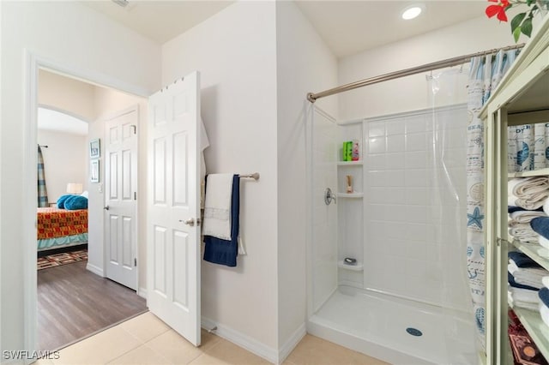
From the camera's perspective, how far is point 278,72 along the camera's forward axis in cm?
160

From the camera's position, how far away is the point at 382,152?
93.0 inches

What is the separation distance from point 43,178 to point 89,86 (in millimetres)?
4536

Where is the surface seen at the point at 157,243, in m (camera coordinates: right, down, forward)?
(-1.03, 0.54, 2.04)

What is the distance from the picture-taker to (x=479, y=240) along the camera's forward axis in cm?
125

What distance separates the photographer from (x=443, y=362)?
141cm

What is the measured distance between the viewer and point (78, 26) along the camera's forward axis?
1.83 metres

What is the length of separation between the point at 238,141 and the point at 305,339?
163 cm

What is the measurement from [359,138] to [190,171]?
180 cm

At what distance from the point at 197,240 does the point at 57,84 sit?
2993 millimetres

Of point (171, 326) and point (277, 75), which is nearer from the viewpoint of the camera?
point (277, 75)

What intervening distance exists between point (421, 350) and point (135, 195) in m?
2.91

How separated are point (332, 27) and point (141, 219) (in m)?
2.69

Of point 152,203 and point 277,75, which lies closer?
point 277,75

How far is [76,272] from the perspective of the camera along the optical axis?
10.5ft

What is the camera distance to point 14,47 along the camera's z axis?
1535 millimetres

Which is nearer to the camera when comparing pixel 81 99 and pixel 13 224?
pixel 13 224

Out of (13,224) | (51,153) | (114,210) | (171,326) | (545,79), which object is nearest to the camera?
(545,79)

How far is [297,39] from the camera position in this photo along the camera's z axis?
182cm

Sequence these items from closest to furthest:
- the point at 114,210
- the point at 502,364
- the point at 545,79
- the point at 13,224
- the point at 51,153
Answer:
the point at 545,79 → the point at 502,364 → the point at 13,224 → the point at 114,210 → the point at 51,153

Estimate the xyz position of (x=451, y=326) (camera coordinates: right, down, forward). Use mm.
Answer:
(1078, 880, 1409)

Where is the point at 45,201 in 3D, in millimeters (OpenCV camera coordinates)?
(-5883, 495, 5938)

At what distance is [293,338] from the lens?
1.72 meters
